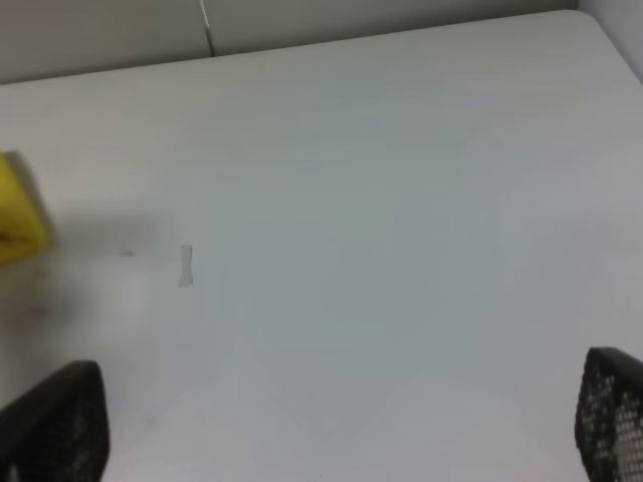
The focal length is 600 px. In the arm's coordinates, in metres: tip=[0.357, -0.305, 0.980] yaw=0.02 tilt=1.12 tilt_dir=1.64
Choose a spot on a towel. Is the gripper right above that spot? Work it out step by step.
Towel: at (15, 222)
Going straight down, the gripper lands: below the image
Gap right in the image: about -0.266 m
Gap up in the image: about 0.276 m
Image right, in the arm's axes = (cos(yaw), sin(yaw)) = (cos(0.02), sin(0.02)) = (1.000, 0.020)
Image up, in the arm's axes = (-sin(yaw), cos(yaw)) = (-0.020, 1.000)
Move = gap right * image right + gap up * image up = -0.266 * (1.000, 0.020) + 0.276 * (-0.020, 1.000) = (-0.272, 0.271) m
New position = tip + move = (0.357, -0.305) + (-0.272, 0.271) = (0.085, -0.034) m
Length of the move = sqrt((-0.272)^2 + 0.271^2) = 0.384 m
Lined up (within 0.02 m)? 0.384 >= 0.02, so no
